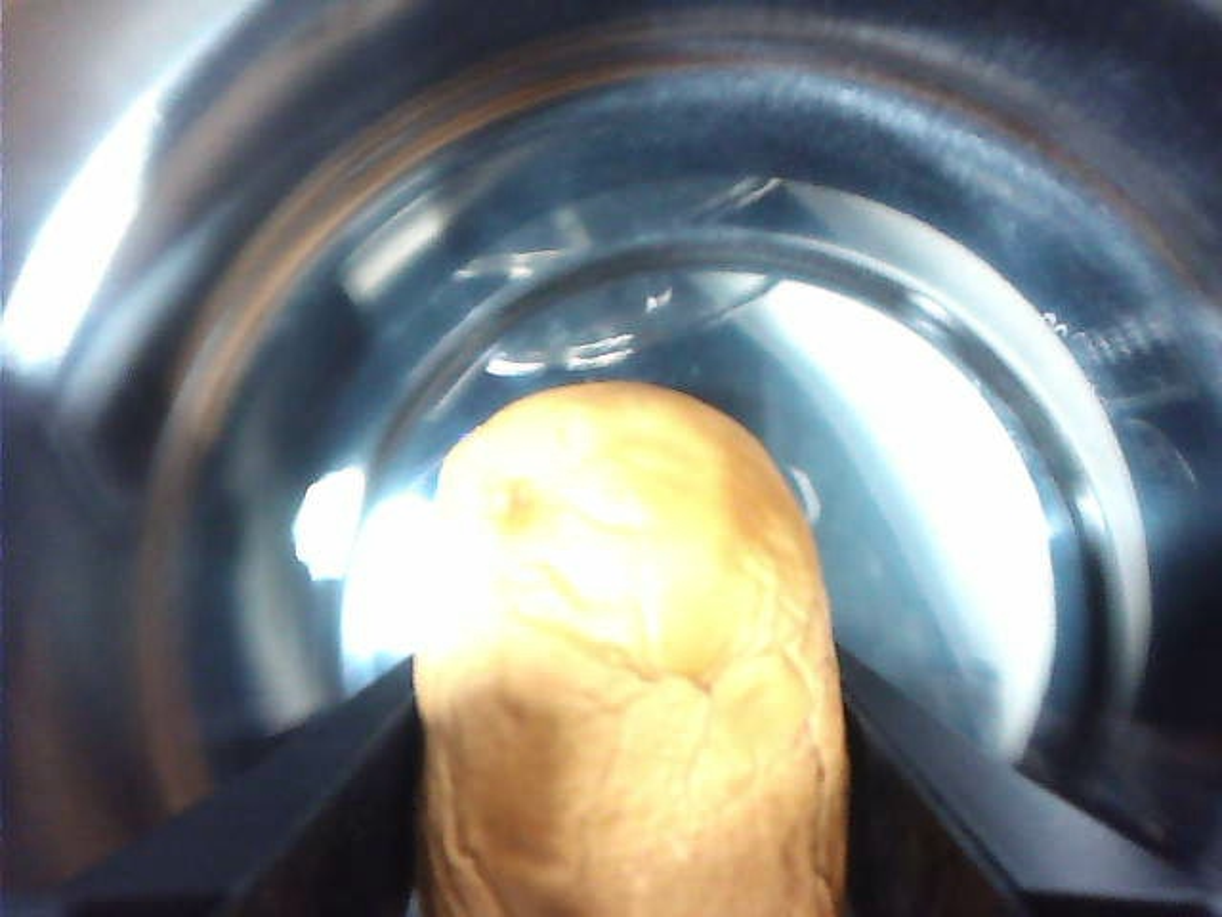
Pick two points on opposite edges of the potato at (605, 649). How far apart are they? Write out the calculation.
True size ≈ 4.6 cm
Edge pixels: (419, 649), (833, 649)
Size in pixels = 833 - 419 = 414 px
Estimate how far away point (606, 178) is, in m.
0.134
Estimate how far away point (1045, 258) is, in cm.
12.2
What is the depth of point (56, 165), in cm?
9.3
